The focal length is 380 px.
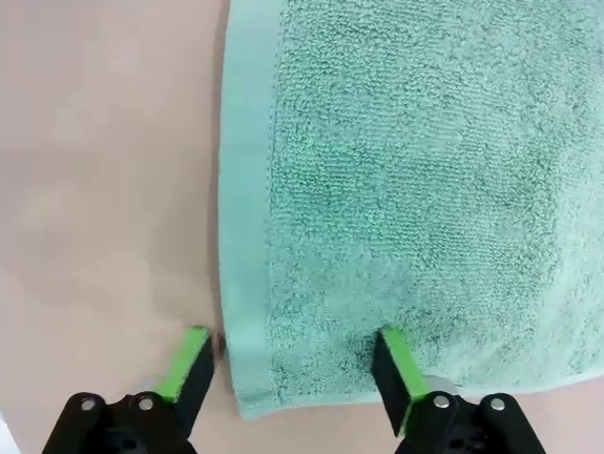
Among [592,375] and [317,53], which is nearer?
[317,53]

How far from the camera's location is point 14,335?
13.7 centimetres

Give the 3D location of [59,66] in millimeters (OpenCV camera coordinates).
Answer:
(-87, -59, 108)

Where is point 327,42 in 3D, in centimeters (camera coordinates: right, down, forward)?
(0.8, -6.0, 11.4)

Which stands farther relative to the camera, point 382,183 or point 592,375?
point 592,375

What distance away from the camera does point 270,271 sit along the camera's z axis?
13.3 centimetres

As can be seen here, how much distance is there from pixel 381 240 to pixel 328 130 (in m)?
0.043

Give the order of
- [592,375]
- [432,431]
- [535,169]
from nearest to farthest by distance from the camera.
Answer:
[432,431]
[535,169]
[592,375]

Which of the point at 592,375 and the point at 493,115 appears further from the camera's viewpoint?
the point at 592,375

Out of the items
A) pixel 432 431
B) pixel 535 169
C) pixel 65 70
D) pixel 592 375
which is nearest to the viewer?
pixel 432 431

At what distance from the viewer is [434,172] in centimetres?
12.8

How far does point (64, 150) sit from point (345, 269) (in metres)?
0.112

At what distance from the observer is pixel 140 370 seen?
14.4 cm

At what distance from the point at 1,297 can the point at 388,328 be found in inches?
6.72

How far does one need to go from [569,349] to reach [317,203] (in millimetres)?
158

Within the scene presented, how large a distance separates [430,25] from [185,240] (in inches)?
4.52

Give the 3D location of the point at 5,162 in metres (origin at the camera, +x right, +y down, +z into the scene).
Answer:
(-0.117, -0.026, 0.116)

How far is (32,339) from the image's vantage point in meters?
0.138

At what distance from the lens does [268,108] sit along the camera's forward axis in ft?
0.393

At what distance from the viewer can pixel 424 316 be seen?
14.4 centimetres

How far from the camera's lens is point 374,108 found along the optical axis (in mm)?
121

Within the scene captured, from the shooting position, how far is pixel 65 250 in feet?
0.419

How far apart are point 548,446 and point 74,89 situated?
321 mm
